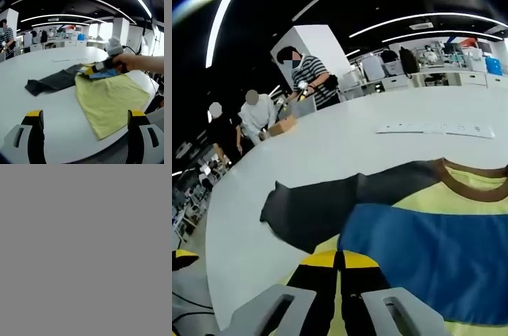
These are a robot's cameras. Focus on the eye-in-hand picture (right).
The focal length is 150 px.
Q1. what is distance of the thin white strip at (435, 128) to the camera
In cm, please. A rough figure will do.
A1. approx. 27 cm

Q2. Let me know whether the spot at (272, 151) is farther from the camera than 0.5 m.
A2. yes

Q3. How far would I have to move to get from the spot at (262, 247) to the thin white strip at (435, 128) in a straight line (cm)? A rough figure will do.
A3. approx. 42 cm

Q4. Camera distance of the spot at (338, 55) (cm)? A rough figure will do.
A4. approx. 232 cm

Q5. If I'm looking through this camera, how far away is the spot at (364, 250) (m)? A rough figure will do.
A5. approx. 0.12 m

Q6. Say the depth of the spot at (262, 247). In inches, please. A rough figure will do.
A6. approx. 8 in

